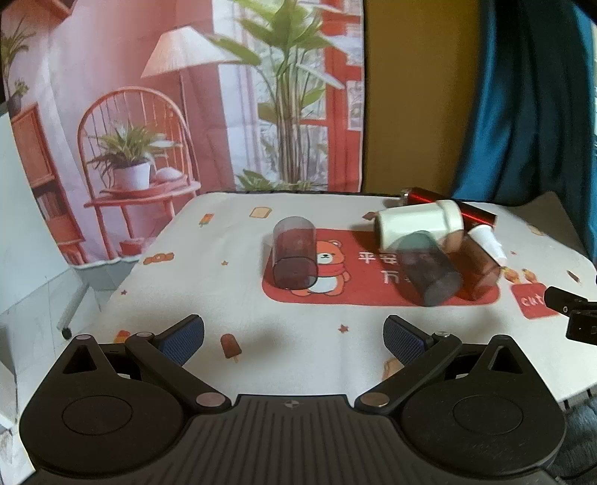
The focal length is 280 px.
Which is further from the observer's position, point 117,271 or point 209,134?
point 117,271

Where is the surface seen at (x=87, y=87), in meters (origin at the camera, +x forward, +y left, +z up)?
(0.524, 0.587, 0.468)

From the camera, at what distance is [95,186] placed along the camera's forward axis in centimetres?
72.6

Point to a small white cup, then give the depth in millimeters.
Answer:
(487,240), 362 millimeters

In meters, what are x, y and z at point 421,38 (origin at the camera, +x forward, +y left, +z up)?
(0.438, -0.287, 0.479)

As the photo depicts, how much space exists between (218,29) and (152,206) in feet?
1.84

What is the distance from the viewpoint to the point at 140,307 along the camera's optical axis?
0.36 meters

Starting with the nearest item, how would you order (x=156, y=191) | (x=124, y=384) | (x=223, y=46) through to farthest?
(x=124, y=384) → (x=223, y=46) → (x=156, y=191)

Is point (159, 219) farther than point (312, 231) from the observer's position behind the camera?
Yes

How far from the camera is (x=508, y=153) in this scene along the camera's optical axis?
448 mm

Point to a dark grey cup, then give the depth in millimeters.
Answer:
(429, 272), 324 millimeters

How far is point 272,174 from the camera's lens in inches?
30.53

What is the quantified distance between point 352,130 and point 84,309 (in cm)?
126.6

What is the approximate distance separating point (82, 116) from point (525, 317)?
3.676ft

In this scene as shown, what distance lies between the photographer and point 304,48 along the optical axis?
1.819 feet

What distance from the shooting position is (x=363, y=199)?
57.0 cm

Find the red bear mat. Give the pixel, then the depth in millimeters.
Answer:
(358, 294), 362 millimeters

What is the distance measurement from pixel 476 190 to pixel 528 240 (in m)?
0.18

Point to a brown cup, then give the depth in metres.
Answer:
(475, 266), 0.321 metres

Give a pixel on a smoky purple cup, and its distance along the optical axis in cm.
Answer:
[294, 256], 34.2 cm

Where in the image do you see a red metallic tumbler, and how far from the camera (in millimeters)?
(475, 214), 409 millimeters

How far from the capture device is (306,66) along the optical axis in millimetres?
587

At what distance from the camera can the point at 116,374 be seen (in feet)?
0.20
